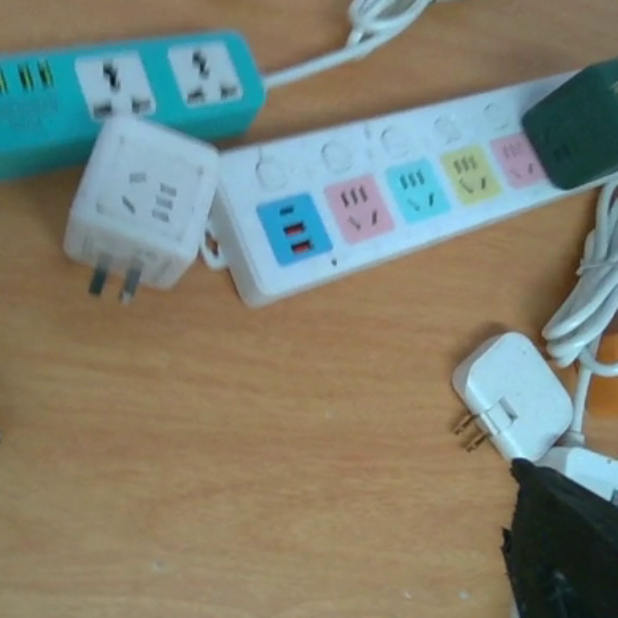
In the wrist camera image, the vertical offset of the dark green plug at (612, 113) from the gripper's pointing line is 0.6 cm up.
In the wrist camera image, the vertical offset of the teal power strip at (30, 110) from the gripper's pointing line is 1.6 cm up.
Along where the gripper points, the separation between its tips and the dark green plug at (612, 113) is 28.1 cm.
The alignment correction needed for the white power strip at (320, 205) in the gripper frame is 4.2 cm right and 3.6 cm down.
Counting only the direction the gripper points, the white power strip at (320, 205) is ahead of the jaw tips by 24.2 cm.
